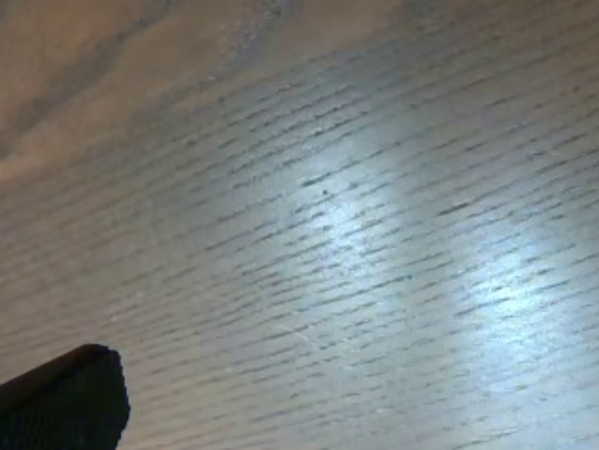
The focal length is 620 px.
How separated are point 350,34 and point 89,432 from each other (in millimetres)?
99

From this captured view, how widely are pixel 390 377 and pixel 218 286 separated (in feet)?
0.21

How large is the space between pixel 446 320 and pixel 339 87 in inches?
3.16

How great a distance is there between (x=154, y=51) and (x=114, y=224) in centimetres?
5.8

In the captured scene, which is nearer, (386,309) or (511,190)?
(511,190)

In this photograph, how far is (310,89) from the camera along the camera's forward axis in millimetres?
156

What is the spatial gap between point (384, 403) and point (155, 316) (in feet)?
0.27

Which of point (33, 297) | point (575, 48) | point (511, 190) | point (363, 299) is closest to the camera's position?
point (575, 48)

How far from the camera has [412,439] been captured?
219mm

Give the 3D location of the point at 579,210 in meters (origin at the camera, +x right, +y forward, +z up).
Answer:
(0.075, 0.156, 0.003)

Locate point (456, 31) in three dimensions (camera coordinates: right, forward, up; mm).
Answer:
(37, 138, 46)

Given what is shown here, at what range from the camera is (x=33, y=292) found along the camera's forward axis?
0.22 metres

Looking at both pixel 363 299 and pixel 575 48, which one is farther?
pixel 363 299

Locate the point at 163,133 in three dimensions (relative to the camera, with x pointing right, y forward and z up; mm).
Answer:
(-36, 174, 25)

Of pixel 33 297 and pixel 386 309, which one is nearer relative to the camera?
pixel 386 309

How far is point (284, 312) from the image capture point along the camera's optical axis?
0.654 feet

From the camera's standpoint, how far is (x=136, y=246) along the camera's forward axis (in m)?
0.20

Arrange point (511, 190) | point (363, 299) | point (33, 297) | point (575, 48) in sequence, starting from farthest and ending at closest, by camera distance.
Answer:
point (33, 297) > point (363, 299) > point (511, 190) > point (575, 48)

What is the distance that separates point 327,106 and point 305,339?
8.2 centimetres

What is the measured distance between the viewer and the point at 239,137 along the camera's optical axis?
6.63 inches

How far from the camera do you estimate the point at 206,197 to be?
18.2 centimetres

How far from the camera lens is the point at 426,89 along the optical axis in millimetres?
148

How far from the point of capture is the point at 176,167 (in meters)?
0.18
